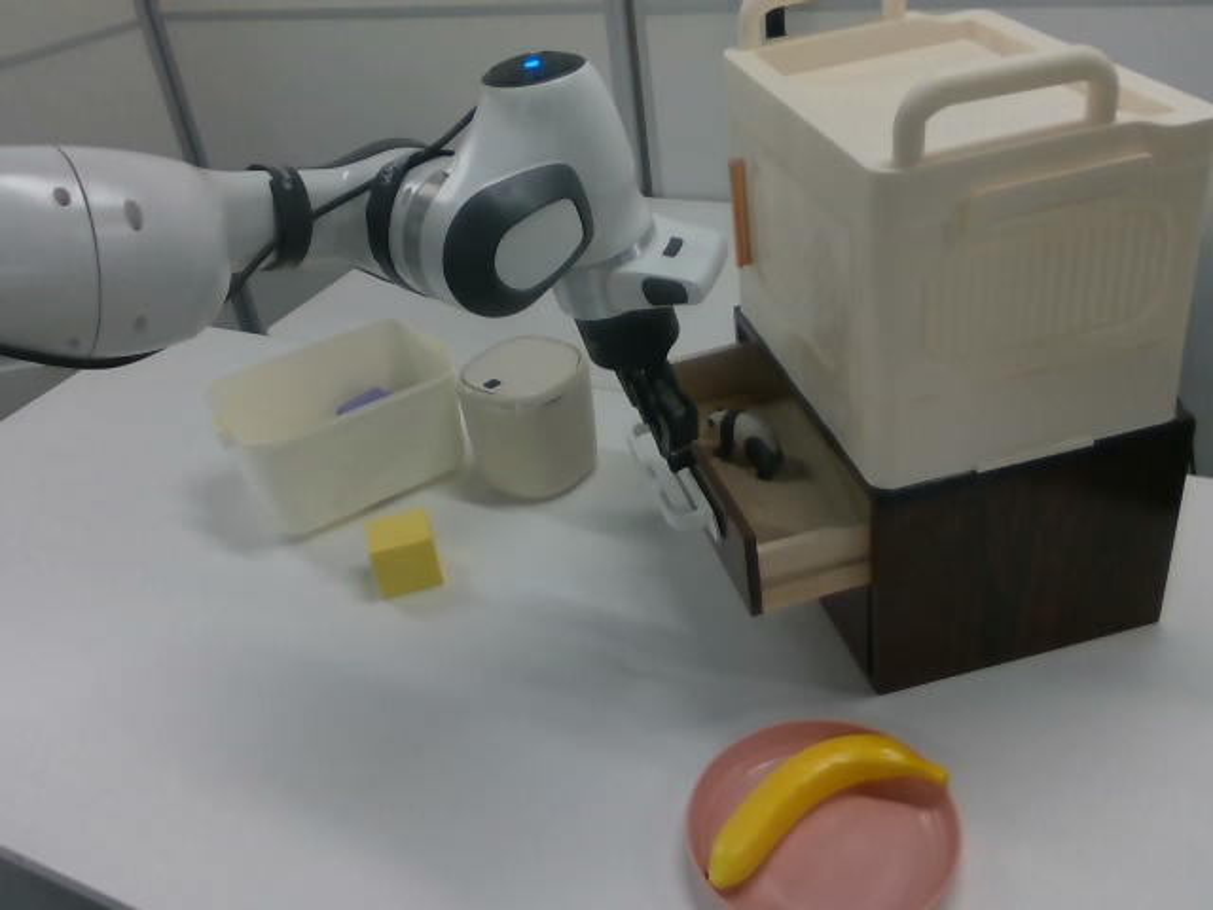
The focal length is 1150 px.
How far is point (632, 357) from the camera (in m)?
0.85
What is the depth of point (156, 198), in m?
0.57
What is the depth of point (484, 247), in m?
0.71
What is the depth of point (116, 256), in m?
0.56
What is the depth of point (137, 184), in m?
0.57
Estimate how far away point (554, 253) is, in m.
0.74
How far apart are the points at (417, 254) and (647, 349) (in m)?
0.20
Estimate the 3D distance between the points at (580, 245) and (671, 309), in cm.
13.3
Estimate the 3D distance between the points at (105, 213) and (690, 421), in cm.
45.5
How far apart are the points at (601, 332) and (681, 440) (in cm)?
12.0
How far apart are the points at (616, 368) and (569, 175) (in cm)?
17.5
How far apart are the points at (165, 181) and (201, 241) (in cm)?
3.4
